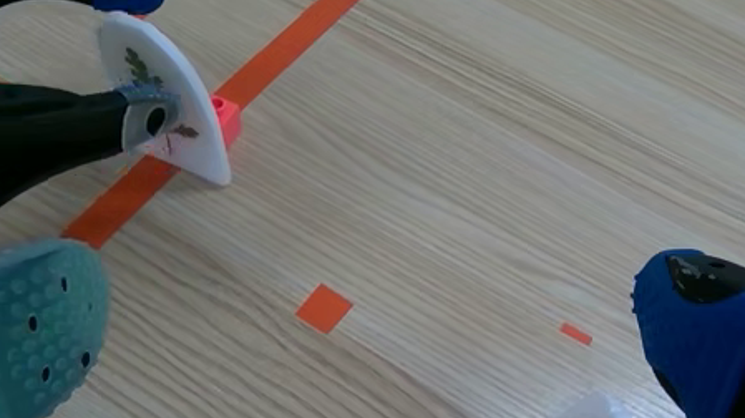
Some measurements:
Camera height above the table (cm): 28.7
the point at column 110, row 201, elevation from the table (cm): 0.0
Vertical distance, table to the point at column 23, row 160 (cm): 8.2
